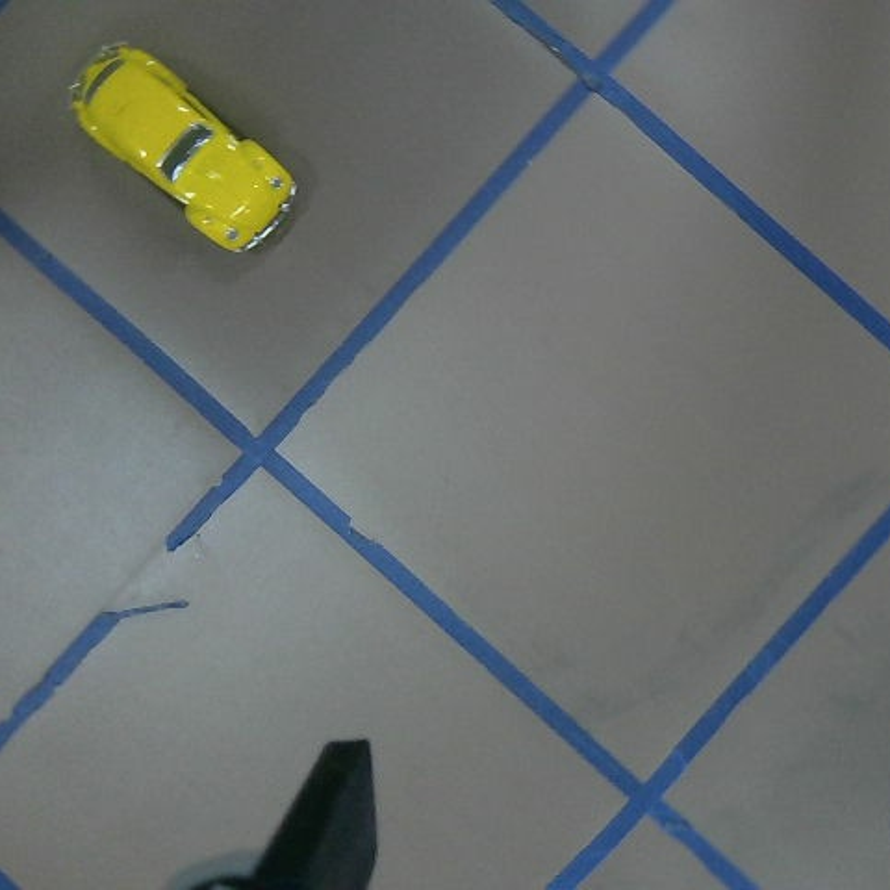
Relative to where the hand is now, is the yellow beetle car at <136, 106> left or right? Left
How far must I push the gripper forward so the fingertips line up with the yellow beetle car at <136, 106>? 23.6 centimeters
